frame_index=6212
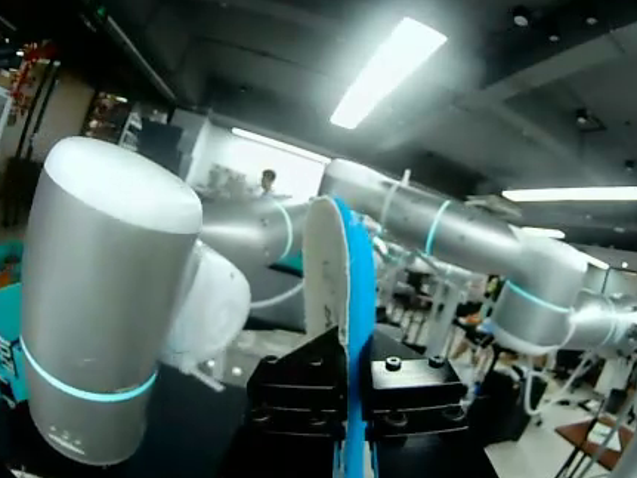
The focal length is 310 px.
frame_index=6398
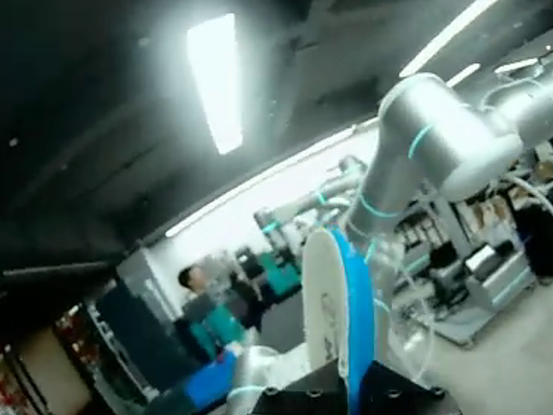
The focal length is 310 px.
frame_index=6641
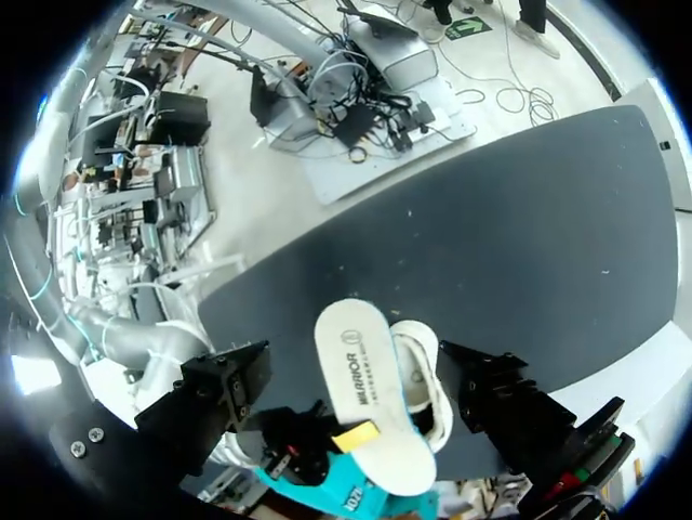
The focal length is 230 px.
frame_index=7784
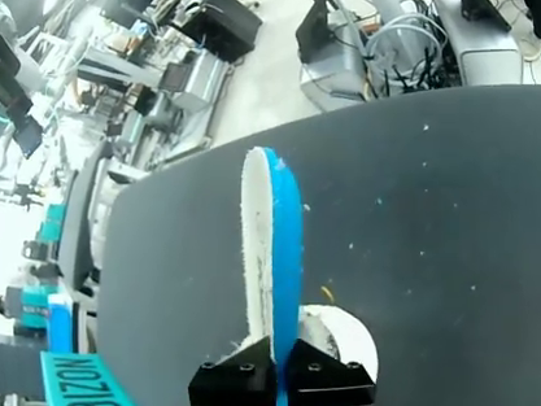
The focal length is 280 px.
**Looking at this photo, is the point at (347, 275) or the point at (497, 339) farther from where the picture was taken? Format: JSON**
{"value": "point at (347, 275)"}

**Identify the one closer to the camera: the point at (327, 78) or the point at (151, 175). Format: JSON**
{"value": "point at (151, 175)"}

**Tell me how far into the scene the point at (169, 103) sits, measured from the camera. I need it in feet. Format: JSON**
{"value_ft": 6.9}

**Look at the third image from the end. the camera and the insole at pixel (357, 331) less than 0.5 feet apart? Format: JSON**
{"value": true}

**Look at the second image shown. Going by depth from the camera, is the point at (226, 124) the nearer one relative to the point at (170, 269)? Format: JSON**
{"value": true}

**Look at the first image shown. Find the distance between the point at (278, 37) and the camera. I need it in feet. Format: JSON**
{"value_ft": 8.8}

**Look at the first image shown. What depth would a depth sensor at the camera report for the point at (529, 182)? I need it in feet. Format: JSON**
{"value_ft": 12.3}

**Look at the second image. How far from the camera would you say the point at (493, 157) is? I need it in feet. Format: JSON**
{"value_ft": 1.0}

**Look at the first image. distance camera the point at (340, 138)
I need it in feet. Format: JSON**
{"value_ft": 14.8}

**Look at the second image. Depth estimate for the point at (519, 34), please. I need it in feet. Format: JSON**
{"value_ft": 12.0}

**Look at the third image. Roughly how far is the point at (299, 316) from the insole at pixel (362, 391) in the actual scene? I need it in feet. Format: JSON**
{"value_ft": 0.8}

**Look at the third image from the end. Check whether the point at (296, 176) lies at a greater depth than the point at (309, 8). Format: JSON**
{"value": true}

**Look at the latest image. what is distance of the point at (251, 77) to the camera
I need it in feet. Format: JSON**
{"value_ft": 5.8}

